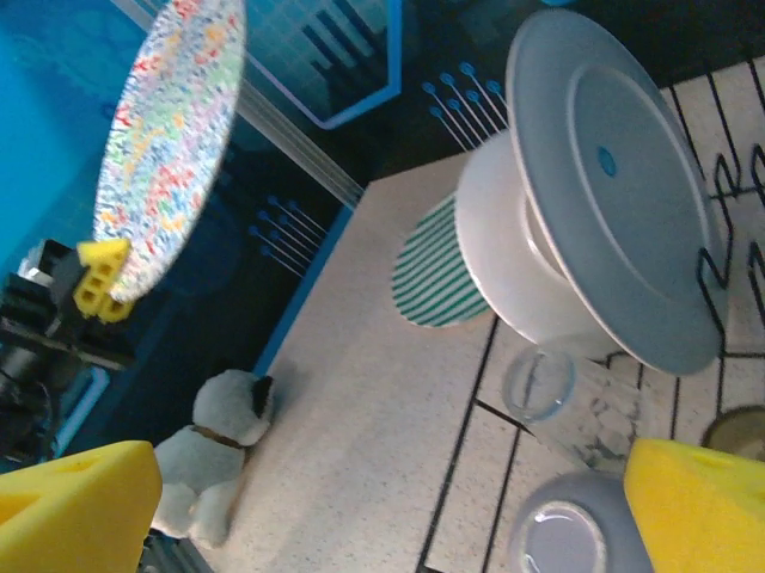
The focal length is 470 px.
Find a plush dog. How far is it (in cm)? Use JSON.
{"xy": [221, 460], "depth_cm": 64.9}
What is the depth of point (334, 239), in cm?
96.9
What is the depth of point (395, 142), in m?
0.822
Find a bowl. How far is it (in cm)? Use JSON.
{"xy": [574, 537], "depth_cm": 25.4}
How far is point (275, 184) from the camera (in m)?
0.917
